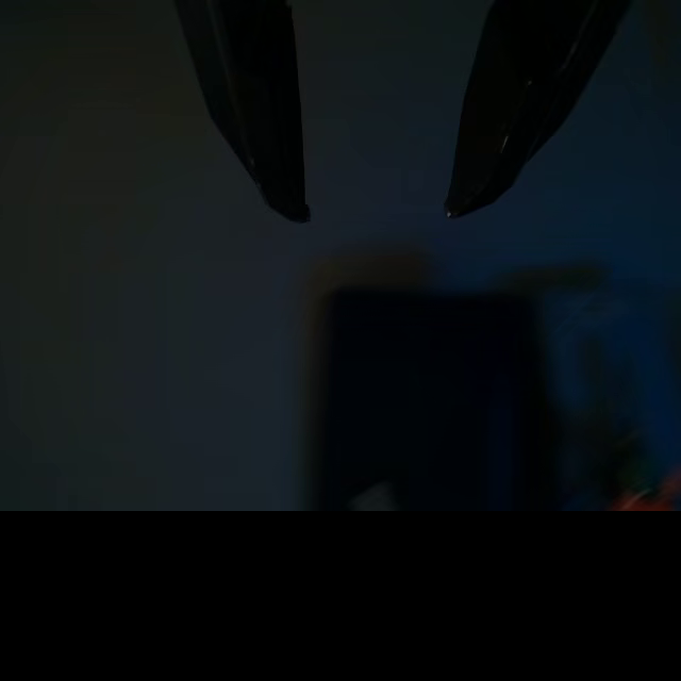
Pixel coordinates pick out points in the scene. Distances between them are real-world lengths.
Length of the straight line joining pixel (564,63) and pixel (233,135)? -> 2.0 in
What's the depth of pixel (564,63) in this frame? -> 2.5 in
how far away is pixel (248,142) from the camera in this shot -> 2.7 in
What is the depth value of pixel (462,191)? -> 3.9 in
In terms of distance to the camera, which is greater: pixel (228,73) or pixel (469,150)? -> Pixel (469,150)
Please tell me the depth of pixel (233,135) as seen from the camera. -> 2.6 in
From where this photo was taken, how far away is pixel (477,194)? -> 3.6 in
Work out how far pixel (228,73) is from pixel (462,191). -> 2.3 in
